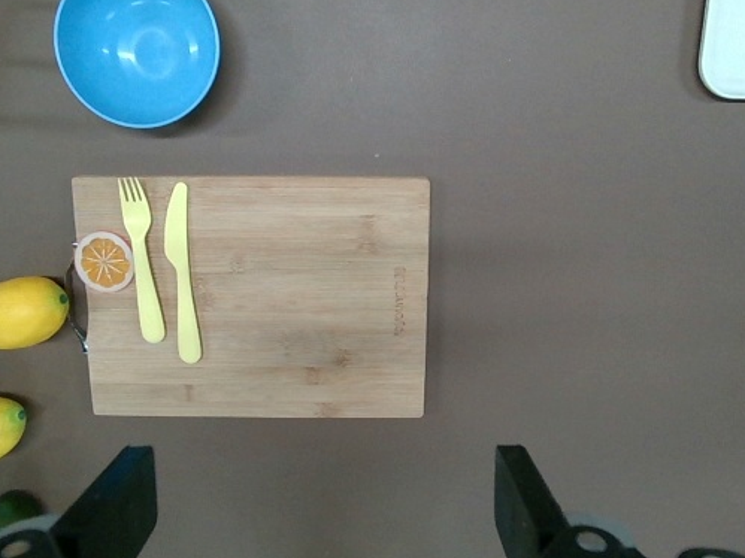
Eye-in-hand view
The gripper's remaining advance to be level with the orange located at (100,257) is 38 centimetres.
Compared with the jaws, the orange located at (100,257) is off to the left.
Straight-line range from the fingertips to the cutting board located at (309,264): 38 centimetres.
